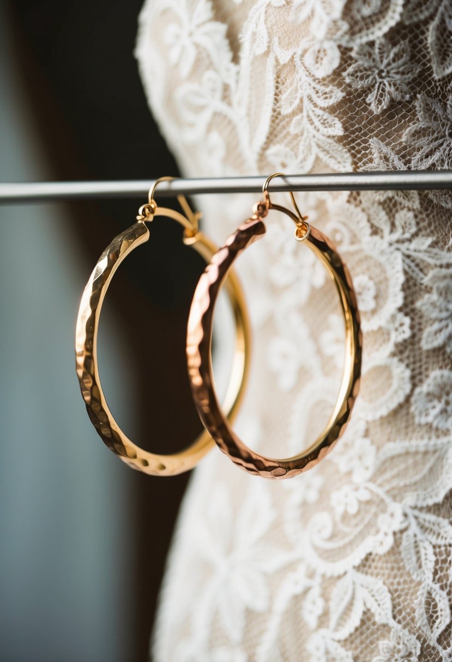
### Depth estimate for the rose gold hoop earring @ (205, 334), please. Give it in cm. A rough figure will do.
Its depth is about 11 centimeters.

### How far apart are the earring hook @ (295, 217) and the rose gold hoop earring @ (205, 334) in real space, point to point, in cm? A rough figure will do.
Somewhere around 3 centimeters.

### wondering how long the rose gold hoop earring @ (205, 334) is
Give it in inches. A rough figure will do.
Best guess, 2 inches.

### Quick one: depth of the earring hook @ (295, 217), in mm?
Estimated at 121 millimeters.

